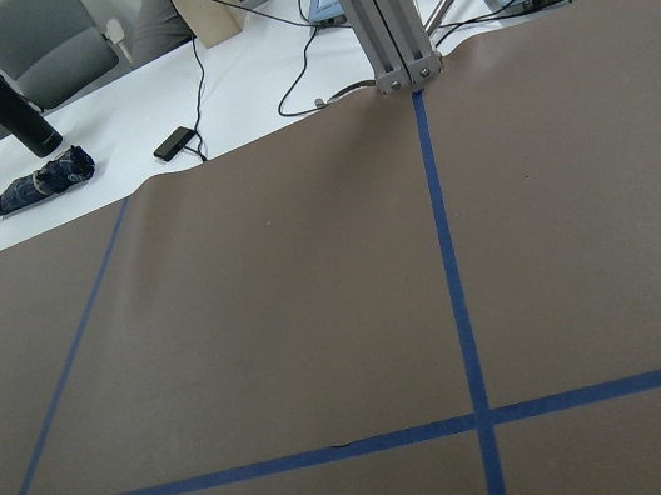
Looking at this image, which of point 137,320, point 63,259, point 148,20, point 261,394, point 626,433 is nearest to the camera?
point 626,433

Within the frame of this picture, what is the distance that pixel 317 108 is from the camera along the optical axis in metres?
0.886

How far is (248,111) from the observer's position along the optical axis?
3.216 ft

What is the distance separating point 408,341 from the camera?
0.422 metres

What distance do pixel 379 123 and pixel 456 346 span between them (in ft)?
0.953

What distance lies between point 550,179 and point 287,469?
29.3 centimetres

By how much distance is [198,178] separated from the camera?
721mm

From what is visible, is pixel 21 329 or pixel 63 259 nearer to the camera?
pixel 21 329

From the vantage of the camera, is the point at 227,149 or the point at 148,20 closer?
the point at 227,149

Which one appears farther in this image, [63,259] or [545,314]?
[63,259]

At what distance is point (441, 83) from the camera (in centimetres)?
59.9

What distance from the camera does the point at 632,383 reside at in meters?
0.332

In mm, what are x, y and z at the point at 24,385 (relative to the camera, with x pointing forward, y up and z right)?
(622, -146, -323)

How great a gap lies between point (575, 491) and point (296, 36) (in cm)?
95.7

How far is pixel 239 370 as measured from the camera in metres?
0.485

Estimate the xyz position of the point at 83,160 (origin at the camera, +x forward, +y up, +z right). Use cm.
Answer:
(111.3, 16.7, -47.3)

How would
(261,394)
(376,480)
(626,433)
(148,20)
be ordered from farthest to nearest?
(148,20), (261,394), (376,480), (626,433)

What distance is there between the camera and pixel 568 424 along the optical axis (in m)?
0.335

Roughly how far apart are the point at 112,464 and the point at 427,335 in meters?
0.285

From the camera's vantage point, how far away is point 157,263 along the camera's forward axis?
2.124ft

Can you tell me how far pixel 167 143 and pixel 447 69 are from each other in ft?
1.939

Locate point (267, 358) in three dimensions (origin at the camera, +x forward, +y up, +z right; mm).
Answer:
(479, -91, -52)

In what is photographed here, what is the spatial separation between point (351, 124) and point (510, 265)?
28.1 cm
